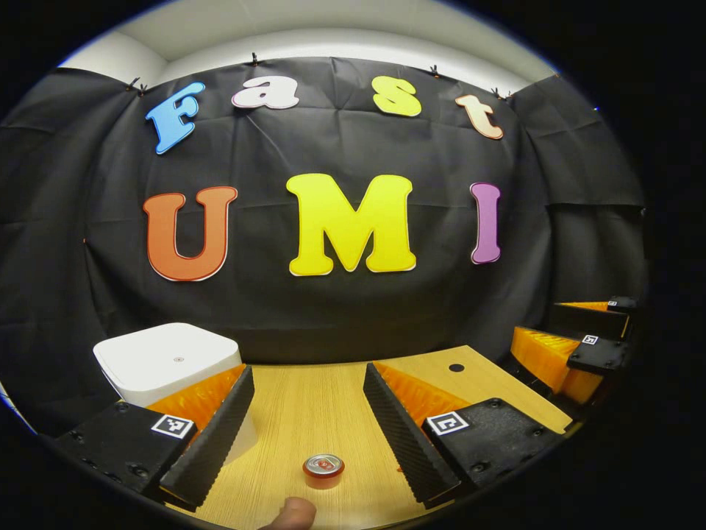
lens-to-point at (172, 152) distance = 475 mm
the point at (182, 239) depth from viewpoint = 492 mm
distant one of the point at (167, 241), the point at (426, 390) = The point at (167, 241)
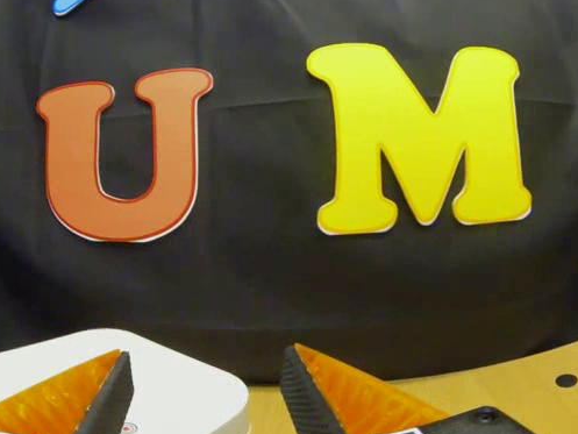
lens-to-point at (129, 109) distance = 479 mm
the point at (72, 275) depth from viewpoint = 497 mm
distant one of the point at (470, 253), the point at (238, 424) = The point at (470, 253)
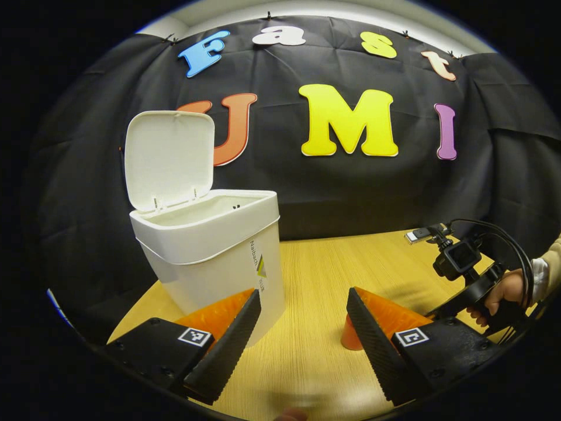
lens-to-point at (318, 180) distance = 542 mm
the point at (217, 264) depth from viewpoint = 180 mm
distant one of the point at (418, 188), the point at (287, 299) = The point at (418, 188)
